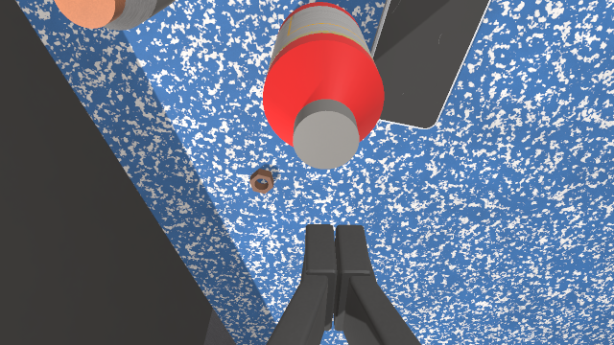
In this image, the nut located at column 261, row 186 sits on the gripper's left.
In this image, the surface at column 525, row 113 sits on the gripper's right.
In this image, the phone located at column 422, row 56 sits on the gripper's right.
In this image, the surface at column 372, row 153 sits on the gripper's right.
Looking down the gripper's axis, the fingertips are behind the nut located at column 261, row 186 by 21.1 centimetres.
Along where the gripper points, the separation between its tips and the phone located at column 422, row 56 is 20.8 centimetres.
